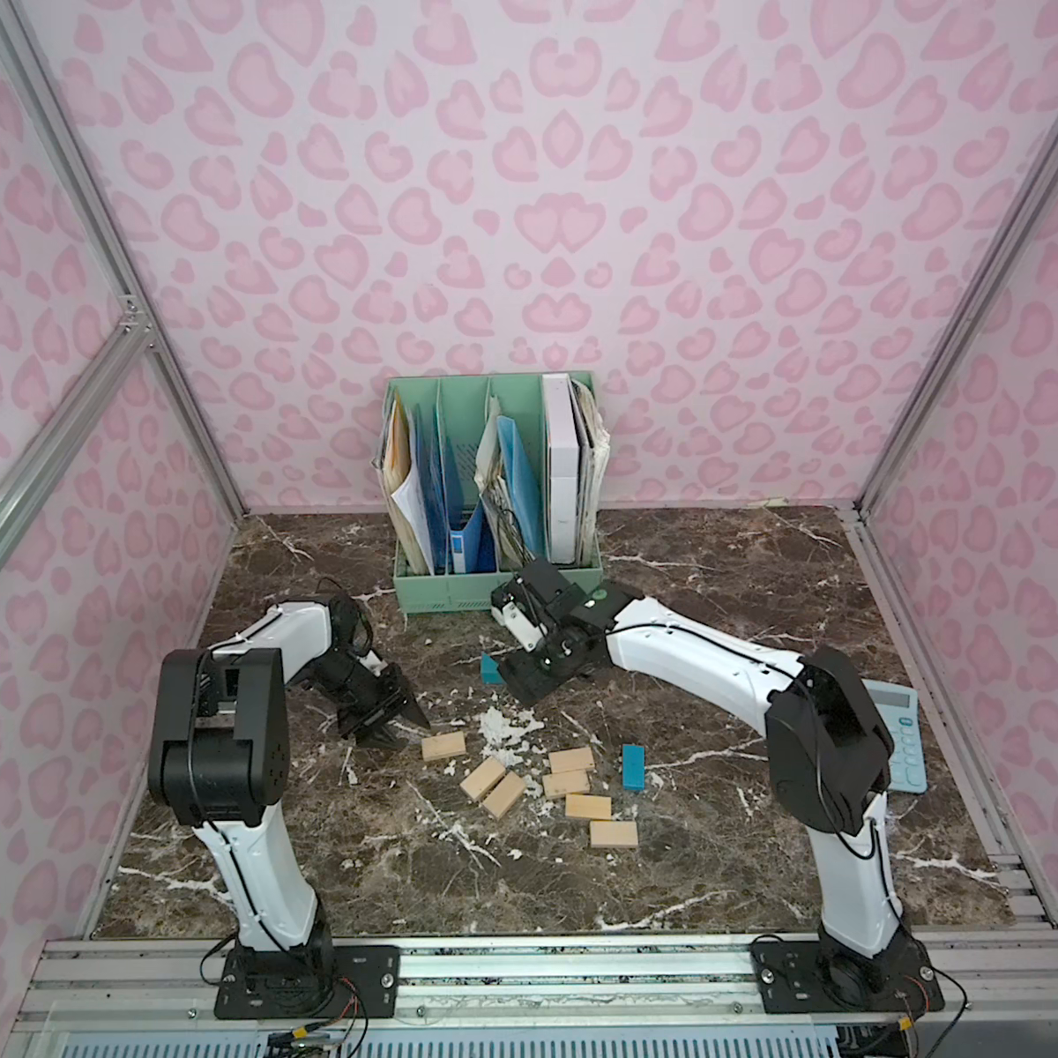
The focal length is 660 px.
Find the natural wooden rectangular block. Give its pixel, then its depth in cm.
(443, 746), 92.8 cm
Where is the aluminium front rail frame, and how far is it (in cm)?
(84, 984), 76.2 cm
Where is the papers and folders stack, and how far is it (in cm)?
(551, 510), 105.4 cm
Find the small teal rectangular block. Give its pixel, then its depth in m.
(635, 756), 0.922 m
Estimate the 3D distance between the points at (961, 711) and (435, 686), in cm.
80.2
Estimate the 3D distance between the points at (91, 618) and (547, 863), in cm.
68.2
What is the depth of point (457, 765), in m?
0.92
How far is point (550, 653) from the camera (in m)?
0.77
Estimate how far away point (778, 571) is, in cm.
113.9
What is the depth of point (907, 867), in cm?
83.1
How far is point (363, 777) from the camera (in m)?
0.91
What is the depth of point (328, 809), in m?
0.88
